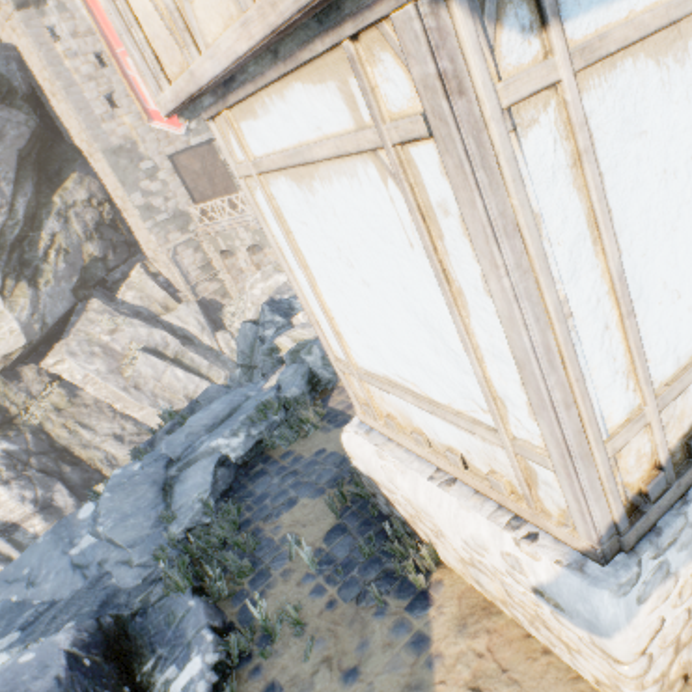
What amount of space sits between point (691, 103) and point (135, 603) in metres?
6.38

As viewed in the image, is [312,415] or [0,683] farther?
[312,415]

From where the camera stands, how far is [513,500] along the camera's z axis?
3.67 m

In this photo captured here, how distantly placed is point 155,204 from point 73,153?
14.7ft

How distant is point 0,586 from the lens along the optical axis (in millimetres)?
7682

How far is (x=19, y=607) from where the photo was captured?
6.92 metres

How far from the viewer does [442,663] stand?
422 cm

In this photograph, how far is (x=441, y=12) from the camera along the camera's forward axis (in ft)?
6.98

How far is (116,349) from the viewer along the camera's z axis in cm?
3148

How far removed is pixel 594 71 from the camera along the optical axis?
248cm

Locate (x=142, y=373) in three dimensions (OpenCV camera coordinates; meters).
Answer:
(-9.54, 1.38, 30.91)

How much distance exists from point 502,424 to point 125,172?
33043mm

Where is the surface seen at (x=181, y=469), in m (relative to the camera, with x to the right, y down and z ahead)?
(-2.09, 1.63, 8.32)

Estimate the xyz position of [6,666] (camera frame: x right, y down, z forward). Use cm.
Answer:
(-233, 226, 462)

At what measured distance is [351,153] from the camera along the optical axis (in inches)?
120

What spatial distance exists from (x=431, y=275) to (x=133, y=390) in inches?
1164

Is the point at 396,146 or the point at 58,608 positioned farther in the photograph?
the point at 58,608

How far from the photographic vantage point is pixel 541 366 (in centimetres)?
263

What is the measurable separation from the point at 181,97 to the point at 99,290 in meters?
31.7

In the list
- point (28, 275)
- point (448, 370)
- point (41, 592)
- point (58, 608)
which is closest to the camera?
point (448, 370)

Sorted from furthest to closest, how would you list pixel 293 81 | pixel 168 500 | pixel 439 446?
1. pixel 168 500
2. pixel 439 446
3. pixel 293 81

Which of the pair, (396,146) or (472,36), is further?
(396,146)

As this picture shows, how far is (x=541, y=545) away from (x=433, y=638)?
1521 mm
